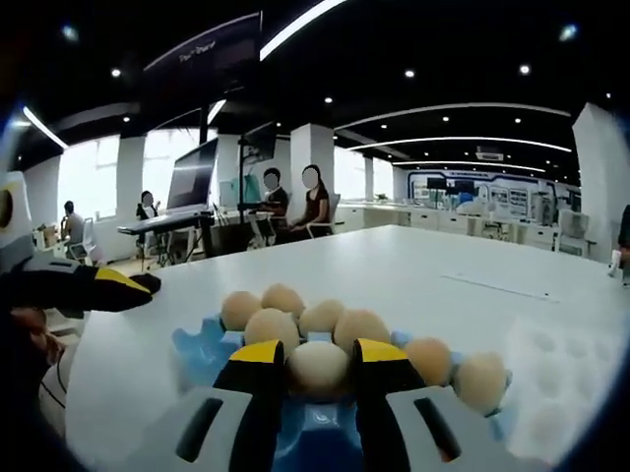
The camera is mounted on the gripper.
Q1. Distance between the tan egg at (319, 369) and the blue egg tray at (202, 345) please
Use feet.
A1. 0.4ft

Q2. What is the true 3D distance from pixel (422, 149) to pixel (380, 192)? Use feet.
A2. 6.8ft

Q3. Next, the distance between pixel (372, 353) and pixel (310, 209). Use feet.
A3. 7.6ft

